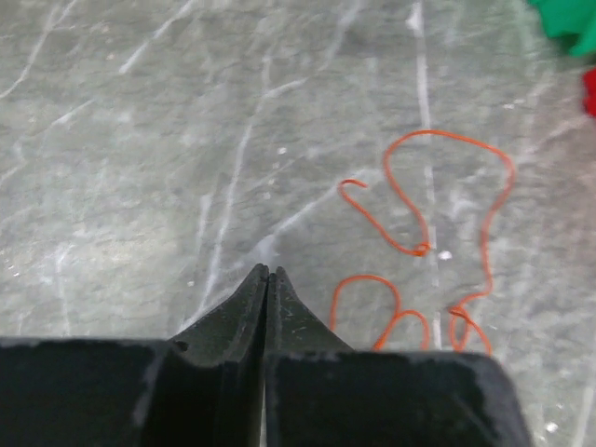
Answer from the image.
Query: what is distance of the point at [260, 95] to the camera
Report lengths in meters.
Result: 0.246 m
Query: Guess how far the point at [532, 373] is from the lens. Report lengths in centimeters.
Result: 27.9 cm
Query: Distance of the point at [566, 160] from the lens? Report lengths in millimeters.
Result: 303 mm
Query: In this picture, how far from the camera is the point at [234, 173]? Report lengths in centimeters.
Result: 23.7 cm
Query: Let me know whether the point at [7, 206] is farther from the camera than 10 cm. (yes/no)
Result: yes
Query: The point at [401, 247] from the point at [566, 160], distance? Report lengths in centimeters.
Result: 15.3 cm
